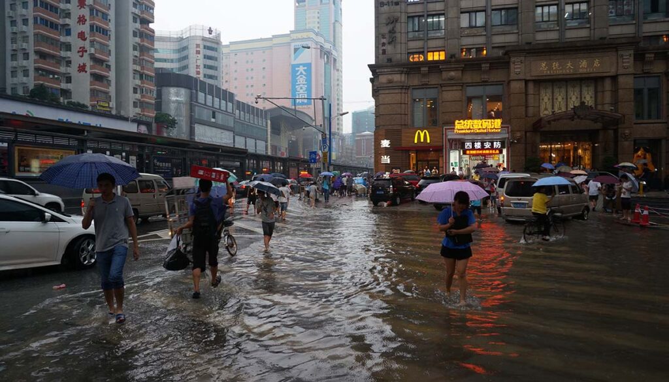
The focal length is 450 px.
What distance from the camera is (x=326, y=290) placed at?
7.64m

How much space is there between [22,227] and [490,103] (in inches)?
1533

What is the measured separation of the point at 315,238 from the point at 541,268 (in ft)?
22.1

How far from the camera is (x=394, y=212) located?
2264cm

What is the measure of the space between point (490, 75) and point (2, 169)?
36.3 metres

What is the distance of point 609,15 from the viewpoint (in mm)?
38250

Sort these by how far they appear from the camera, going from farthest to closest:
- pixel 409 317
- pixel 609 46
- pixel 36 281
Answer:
pixel 609 46
pixel 36 281
pixel 409 317

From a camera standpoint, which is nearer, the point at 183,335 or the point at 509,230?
the point at 183,335

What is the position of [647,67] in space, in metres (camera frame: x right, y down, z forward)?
(25.58, -10.10, 37.00)

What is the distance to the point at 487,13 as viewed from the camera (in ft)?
133

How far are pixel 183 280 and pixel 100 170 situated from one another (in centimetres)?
267

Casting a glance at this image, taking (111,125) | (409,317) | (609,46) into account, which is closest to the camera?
(409,317)

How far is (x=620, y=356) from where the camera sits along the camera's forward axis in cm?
473

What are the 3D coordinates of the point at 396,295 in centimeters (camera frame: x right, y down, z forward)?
(101, 170, 733)

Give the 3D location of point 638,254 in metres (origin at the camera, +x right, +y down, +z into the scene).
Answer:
(7.09, 1.49, 10.55)

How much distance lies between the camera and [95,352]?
5.01 metres

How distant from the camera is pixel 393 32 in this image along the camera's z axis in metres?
42.1

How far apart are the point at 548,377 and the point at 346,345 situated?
2.11 m

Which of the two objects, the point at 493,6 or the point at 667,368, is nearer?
the point at 667,368

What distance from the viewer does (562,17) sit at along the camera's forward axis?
1533 inches

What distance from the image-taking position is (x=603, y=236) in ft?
45.1

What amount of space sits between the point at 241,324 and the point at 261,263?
4078 mm

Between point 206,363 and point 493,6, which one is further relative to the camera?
point 493,6
